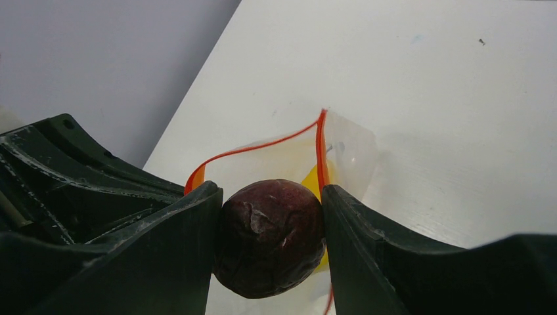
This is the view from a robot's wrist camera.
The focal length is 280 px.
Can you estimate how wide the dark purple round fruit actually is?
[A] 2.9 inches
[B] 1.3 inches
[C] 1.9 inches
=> C
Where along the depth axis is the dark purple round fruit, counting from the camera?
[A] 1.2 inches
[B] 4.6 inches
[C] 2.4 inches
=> B
